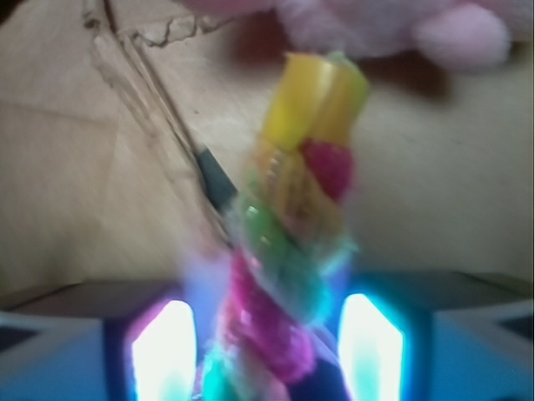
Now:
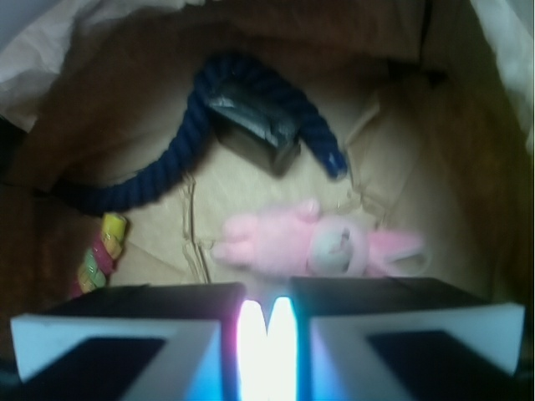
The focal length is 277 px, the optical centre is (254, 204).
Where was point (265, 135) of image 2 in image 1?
out of view
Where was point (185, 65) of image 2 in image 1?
out of view
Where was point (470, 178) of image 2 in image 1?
out of view
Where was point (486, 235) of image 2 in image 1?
out of view
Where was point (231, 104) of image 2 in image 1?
out of view
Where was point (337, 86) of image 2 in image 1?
out of view
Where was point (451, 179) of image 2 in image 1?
out of view
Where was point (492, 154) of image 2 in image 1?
out of view
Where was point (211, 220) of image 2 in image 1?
out of view
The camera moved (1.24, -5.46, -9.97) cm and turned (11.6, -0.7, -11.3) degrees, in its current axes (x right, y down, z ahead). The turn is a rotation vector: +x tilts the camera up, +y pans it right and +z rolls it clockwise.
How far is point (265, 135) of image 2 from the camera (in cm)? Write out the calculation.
In image 1: out of view, so can't triangulate
Depth ≈ 13.2 cm
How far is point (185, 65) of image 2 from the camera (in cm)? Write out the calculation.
In image 1: out of view, so can't triangulate
Depth ≈ 15.0 cm
